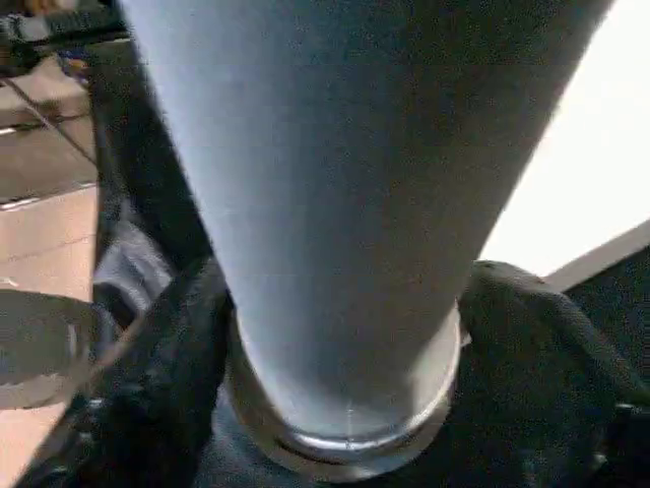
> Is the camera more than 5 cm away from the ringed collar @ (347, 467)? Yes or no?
Yes.
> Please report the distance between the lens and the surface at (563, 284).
12.7 cm.
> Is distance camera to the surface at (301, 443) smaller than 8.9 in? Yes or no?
Yes.
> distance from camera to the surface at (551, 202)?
14.2 cm.
